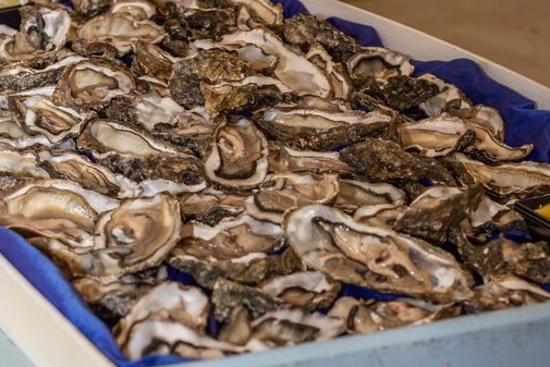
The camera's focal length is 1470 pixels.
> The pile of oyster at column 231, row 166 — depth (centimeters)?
104.7 cm
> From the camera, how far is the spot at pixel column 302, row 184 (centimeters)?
101.7 cm
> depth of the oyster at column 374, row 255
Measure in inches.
36.9 in
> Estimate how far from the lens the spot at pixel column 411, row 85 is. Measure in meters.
1.191 m
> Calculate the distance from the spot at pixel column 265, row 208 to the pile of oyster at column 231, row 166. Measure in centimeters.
7.4 cm
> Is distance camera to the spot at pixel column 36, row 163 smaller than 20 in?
no
